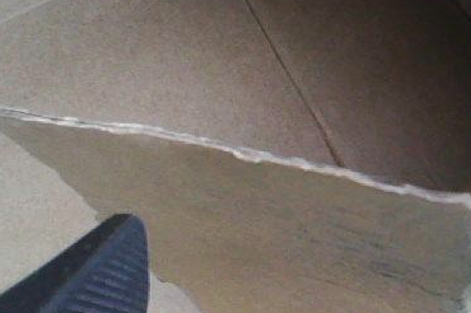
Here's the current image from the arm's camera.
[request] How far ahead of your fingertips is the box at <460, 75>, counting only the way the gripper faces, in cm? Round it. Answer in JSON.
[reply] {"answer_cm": 19}
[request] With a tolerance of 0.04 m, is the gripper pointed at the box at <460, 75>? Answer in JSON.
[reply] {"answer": false}
